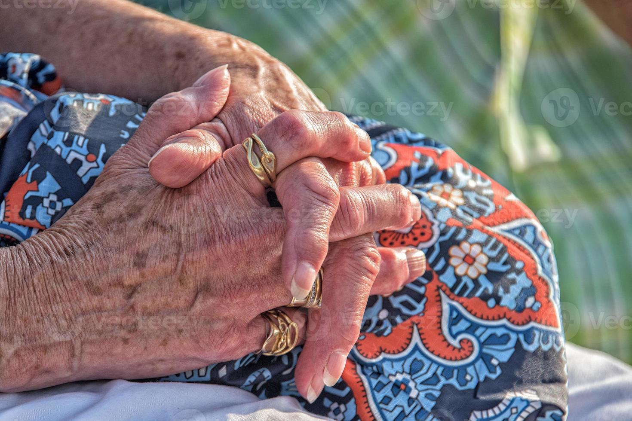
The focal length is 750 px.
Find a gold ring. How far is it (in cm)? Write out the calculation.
Location: (262, 163)
Edges: (250, 135), (271, 185)
Size in the image = √((271 − 250)² + (185 − 135)²) = 54 px
Physical size ≈ 2.0 cm
Depth = focal length × physical size / size in the image = 750 × 2.0 / 54 = 27.8 cm
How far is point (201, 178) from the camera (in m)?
0.280
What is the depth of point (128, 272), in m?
0.270
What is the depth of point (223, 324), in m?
0.274
